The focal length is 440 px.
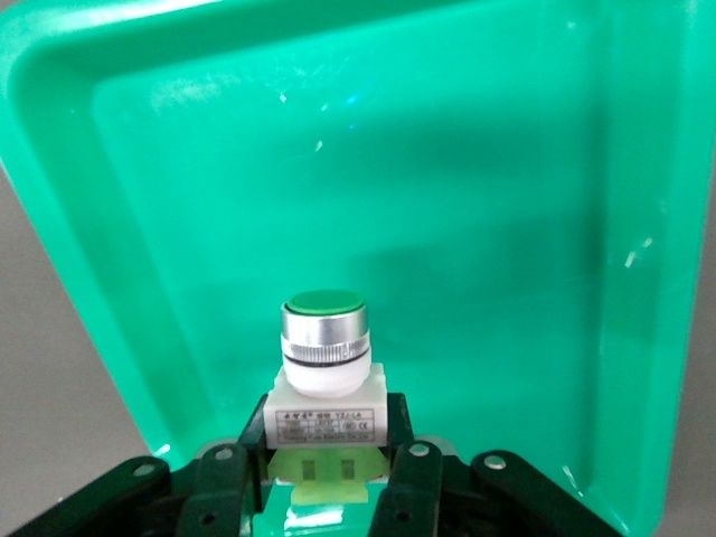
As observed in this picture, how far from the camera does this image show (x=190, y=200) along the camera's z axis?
0.199m

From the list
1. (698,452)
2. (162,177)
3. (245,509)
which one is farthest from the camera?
(698,452)

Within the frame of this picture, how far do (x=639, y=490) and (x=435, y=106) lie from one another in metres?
0.231

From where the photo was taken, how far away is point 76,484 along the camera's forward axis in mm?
275

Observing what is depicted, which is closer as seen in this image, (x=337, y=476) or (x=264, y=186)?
(x=337, y=476)

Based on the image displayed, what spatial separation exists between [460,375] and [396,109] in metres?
0.143

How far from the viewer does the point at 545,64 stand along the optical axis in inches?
6.88

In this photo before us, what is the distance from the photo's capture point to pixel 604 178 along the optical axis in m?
0.193

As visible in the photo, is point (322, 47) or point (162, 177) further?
point (162, 177)

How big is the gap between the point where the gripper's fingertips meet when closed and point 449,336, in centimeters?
9.0

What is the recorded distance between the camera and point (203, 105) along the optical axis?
0.182m

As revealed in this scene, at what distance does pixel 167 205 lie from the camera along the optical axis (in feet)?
0.655

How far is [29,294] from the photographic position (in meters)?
0.219

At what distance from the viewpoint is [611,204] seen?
19.6 centimetres

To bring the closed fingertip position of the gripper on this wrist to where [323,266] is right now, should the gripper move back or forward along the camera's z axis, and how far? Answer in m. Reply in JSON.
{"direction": "forward", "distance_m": 0.048}

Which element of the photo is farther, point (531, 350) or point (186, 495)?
point (531, 350)

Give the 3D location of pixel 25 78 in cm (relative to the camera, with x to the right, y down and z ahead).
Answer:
(-12.3, -7.1, 15.7)

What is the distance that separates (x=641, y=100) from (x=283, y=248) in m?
0.162

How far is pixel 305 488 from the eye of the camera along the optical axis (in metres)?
0.126

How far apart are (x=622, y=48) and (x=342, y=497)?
191 mm

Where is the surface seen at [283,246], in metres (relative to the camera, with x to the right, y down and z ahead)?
(-0.037, -0.013, 0.208)

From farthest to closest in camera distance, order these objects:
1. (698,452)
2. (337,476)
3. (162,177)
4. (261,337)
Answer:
1. (698,452)
2. (261,337)
3. (162,177)
4. (337,476)

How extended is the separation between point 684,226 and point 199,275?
21.3 cm

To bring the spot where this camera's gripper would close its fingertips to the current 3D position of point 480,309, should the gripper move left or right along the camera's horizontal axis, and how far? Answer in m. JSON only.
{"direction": "right", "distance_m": 0.071}

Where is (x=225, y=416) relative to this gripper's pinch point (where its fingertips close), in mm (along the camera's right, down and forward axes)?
(-68, 21, 85)

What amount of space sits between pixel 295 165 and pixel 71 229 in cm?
9.8

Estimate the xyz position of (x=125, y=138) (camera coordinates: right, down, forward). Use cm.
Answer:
(-10.3, -5.9, 18.7)
